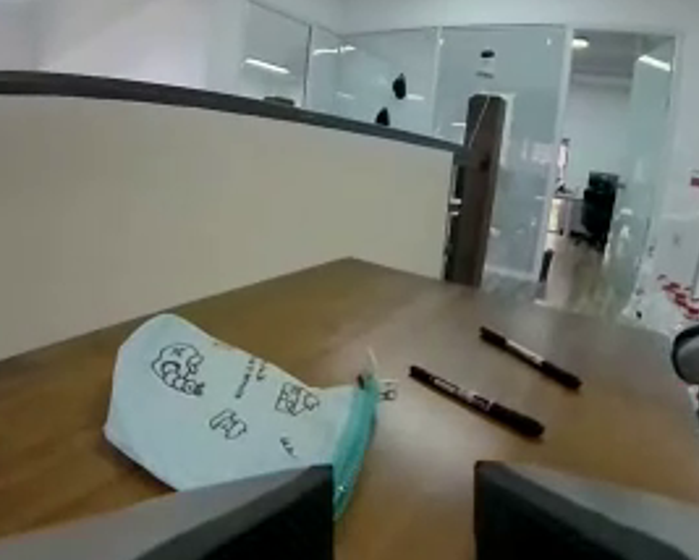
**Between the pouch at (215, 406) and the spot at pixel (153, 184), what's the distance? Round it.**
31cm.

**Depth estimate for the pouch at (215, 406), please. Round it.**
25cm.

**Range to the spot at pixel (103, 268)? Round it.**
42cm.

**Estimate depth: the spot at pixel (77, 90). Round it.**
35cm.

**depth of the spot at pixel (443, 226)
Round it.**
118cm.

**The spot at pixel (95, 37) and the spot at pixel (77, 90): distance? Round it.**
429cm.

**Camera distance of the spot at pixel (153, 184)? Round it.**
45cm.

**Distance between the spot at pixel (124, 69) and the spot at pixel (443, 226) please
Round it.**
363cm.

